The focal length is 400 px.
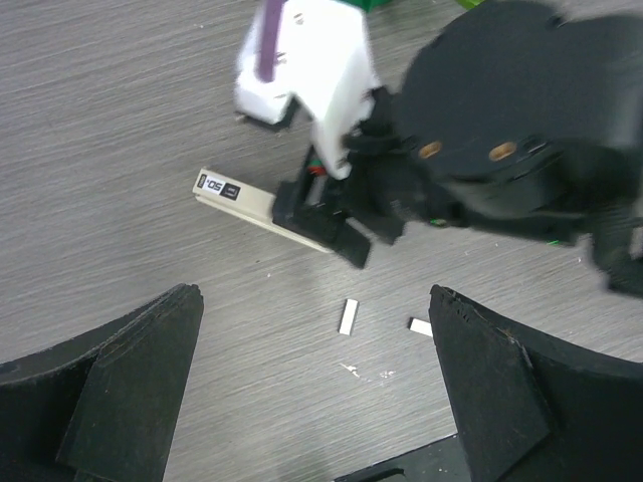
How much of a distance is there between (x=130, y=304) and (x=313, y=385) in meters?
0.20

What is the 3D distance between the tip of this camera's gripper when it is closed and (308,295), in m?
0.25

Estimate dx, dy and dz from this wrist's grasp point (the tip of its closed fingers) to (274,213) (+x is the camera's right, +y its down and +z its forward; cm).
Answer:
(-2.3, -3.4, 6.6)

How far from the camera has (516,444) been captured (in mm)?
85

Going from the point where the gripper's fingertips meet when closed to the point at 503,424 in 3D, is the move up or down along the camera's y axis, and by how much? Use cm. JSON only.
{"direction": "down", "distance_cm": 2.4}

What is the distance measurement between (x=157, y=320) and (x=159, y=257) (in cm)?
29.7

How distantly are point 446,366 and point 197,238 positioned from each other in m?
0.31

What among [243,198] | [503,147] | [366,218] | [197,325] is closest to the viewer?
[503,147]

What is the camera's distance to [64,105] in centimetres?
37.7

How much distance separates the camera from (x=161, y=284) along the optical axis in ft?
1.25

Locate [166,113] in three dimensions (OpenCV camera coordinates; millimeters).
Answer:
(-153, -127, 385)

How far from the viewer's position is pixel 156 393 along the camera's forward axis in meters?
0.11

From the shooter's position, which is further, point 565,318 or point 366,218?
point 565,318

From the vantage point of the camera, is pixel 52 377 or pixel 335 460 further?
pixel 335 460

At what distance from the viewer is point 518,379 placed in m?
0.08

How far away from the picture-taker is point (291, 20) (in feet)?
0.54

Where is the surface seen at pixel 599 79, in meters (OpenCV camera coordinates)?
(0.069, -0.041, 0.097)

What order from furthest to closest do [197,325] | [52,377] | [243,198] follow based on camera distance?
[243,198] → [197,325] → [52,377]

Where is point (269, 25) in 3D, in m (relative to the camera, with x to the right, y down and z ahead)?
(-0.022, -0.090, 0.162)

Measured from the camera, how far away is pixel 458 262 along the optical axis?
40.8 cm

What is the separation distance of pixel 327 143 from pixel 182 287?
3.79 inches

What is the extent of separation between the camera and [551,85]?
0.10 metres

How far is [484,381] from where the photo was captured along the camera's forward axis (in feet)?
0.33

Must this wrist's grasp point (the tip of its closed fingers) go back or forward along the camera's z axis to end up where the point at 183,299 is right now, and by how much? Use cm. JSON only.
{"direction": "back", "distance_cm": 2.0}

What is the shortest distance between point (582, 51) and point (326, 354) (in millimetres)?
342

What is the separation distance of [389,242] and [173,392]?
6.94 inches

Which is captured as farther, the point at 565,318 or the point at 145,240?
the point at 565,318
